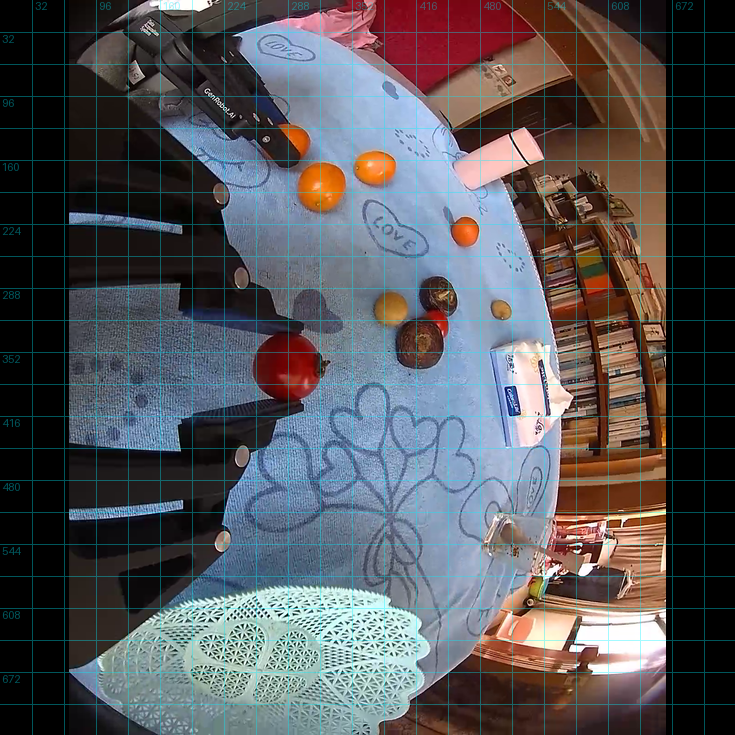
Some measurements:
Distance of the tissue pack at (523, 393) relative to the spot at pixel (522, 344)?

0.057 m

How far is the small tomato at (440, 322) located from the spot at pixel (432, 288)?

0.035 m

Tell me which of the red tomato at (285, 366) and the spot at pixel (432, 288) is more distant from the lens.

the spot at pixel (432, 288)

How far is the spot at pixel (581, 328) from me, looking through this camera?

1.164 m

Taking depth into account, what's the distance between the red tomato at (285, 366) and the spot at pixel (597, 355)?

1.445 m

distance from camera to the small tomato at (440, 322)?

0.229 m

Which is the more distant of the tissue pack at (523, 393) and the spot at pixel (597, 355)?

the spot at pixel (597, 355)

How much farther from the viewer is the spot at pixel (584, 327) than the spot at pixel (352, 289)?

0.942 m

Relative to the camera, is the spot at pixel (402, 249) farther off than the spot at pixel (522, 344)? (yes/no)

no

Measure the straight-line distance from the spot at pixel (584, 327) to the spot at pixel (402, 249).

1.440 m

